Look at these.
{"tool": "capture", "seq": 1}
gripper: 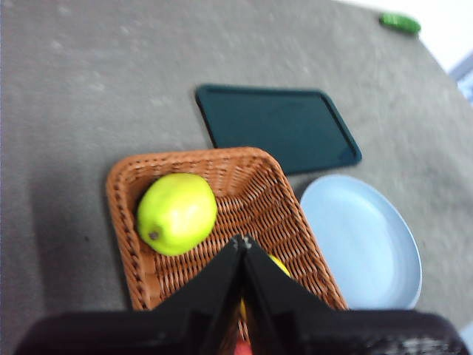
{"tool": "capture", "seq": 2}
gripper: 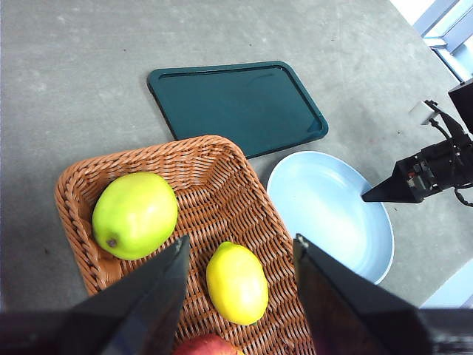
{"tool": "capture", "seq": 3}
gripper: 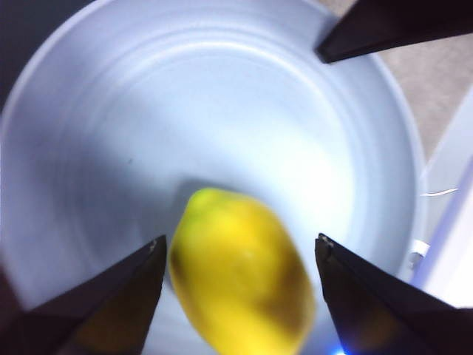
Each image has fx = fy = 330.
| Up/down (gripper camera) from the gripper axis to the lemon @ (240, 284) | Down |
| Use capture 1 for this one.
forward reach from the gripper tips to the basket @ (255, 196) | 27 cm |
